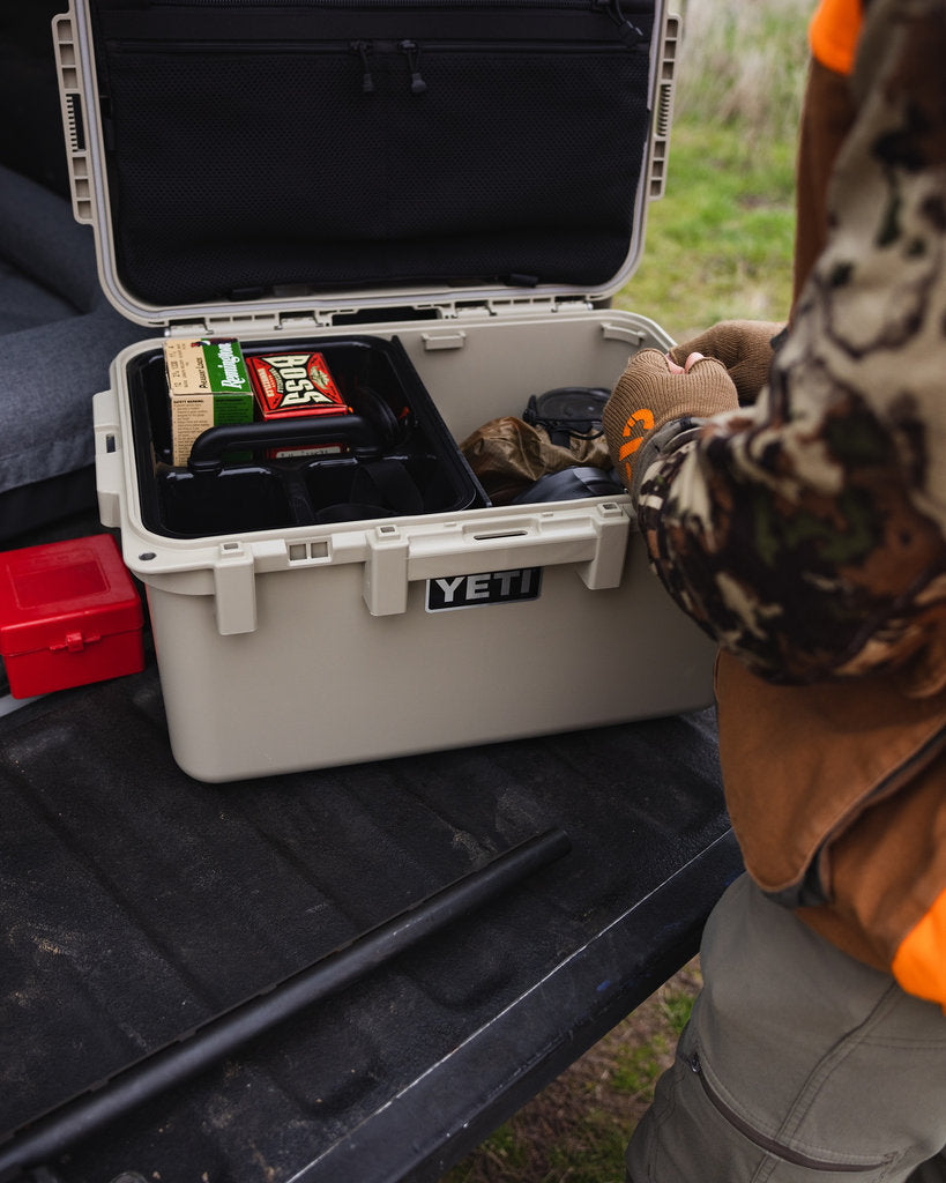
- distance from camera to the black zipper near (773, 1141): 1.224 metres
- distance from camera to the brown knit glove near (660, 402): 1.345 metres
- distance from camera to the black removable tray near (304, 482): 1.558 metres
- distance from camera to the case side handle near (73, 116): 1.545 metres
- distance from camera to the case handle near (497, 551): 1.383 metres
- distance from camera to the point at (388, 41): 1.600 metres
